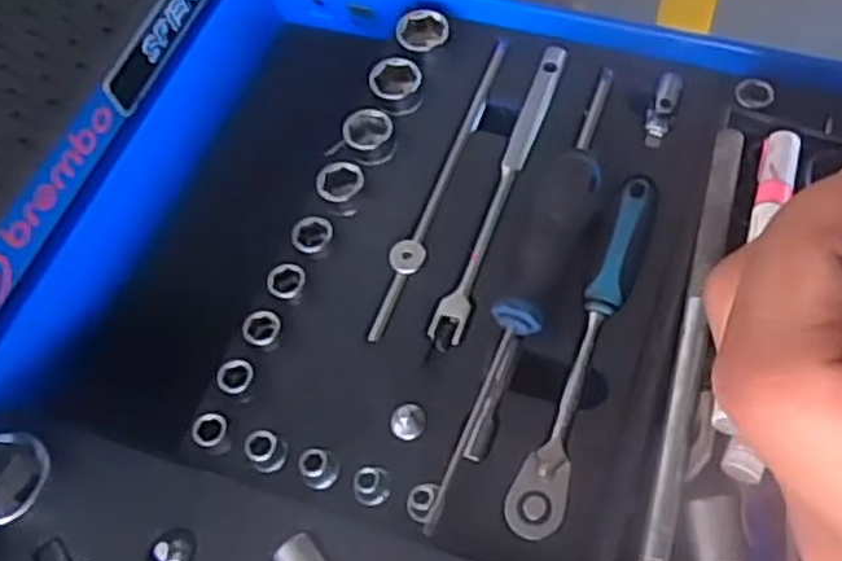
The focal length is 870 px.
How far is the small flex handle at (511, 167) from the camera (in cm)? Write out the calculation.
Edges: (553, 45), (439, 350)
Real size ≈ 17.0 cm
Apparent size = √((553 − 439)² + (350 − 45)²) = 326 px
Depth = focal length × real size / apparent size = 870 × 17.0 / 326 = 45.4 cm
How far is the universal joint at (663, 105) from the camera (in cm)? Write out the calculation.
Edges: (674, 72), (650, 147)
Real size ≈ 4.3 cm
Apparent size = √((674 − 650)² + (147 − 72)²) = 79 px
Depth = focal length × real size / apparent size = 870 × 4.3 / 79 = 47.4 cm
